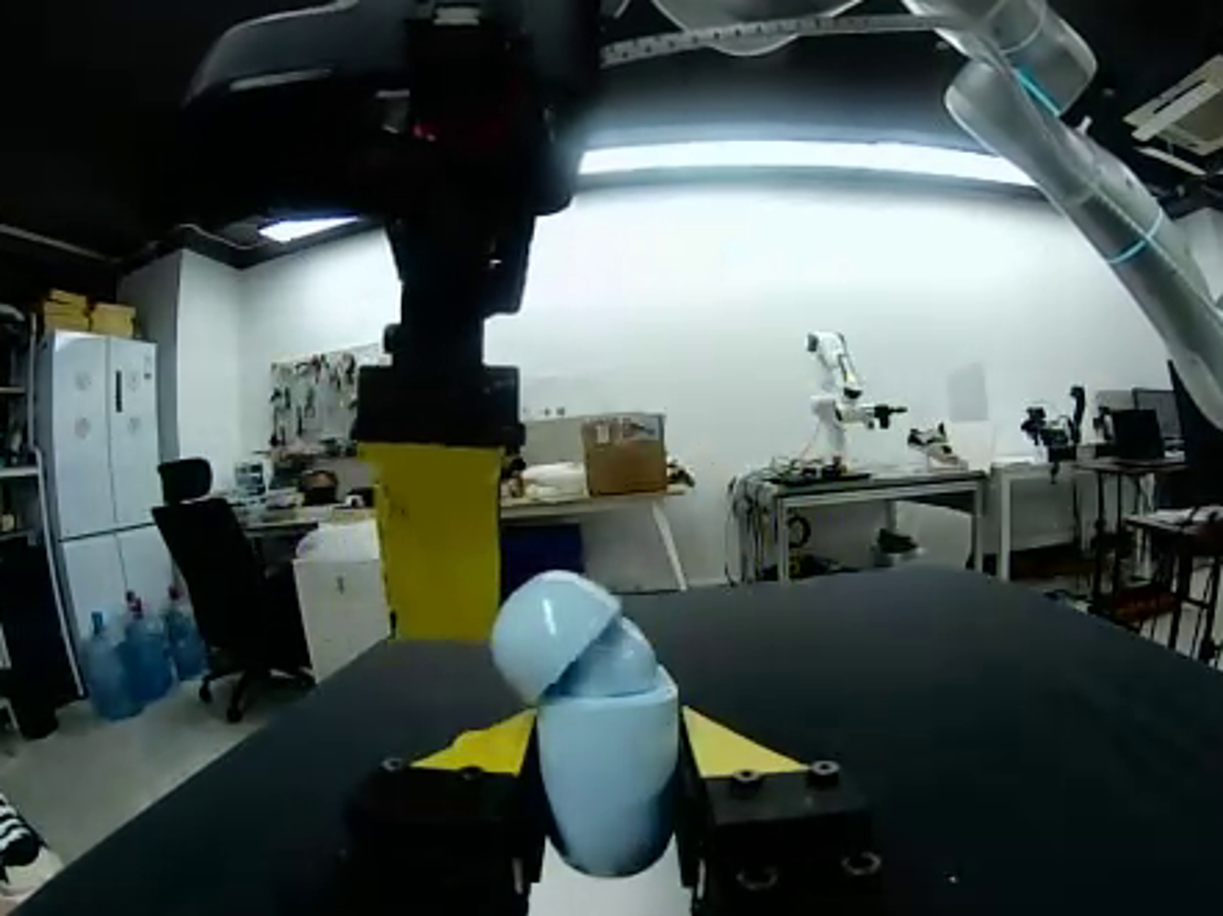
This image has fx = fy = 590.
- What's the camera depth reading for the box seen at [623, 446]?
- It's about 8.3 feet away.
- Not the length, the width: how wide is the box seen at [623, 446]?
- 1.2 feet, roughly.
